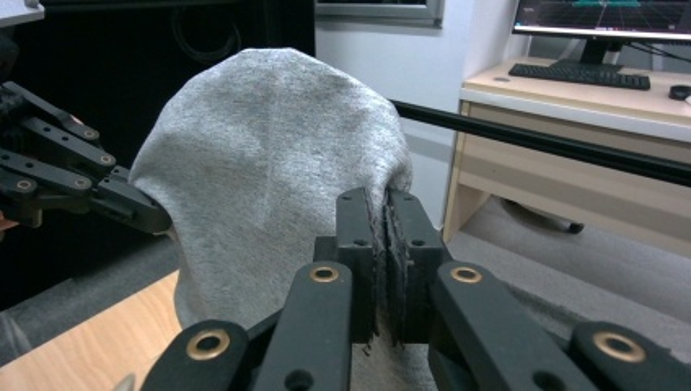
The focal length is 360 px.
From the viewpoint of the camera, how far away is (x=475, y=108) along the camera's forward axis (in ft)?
4.133

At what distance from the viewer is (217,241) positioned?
0.181m

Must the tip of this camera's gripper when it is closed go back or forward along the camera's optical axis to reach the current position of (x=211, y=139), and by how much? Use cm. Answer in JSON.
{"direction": "forward", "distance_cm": 5.4}

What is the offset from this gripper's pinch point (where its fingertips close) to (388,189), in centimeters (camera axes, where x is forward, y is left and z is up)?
(0.4, -0.6, 0.8)

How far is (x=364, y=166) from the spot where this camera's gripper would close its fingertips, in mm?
18

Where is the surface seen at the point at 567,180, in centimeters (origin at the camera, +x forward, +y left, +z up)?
(118.6, -75.2, 5.1)

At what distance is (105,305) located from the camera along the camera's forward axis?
130.9 centimetres

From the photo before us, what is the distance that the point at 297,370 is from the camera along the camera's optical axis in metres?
0.048

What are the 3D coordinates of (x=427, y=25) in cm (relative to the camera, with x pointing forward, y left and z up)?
(124.0, -29.2, 59.8)

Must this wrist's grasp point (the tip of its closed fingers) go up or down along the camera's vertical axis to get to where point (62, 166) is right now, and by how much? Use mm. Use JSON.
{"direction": "up", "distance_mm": 24}

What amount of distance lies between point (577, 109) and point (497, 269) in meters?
0.707

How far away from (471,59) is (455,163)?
1.312ft

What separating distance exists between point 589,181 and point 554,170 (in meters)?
0.105

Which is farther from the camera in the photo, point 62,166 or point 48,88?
point 48,88

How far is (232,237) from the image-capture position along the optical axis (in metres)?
0.174

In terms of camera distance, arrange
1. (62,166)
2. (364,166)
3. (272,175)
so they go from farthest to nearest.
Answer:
(62,166), (272,175), (364,166)

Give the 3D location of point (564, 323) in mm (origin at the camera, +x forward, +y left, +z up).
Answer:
(1231, -770, -449)

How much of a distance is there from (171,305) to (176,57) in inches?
43.39

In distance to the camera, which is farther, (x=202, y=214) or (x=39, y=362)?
(x=39, y=362)

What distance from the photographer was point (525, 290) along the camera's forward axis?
1.366m

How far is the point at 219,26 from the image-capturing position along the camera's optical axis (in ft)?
4.602

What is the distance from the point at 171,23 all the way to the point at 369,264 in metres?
1.496

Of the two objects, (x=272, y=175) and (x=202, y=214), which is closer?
(x=272, y=175)

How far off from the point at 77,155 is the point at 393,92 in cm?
135.3

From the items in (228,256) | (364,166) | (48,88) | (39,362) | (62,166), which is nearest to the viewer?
(364,166)

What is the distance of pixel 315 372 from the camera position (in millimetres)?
48

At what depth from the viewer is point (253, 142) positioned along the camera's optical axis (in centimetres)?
15.8
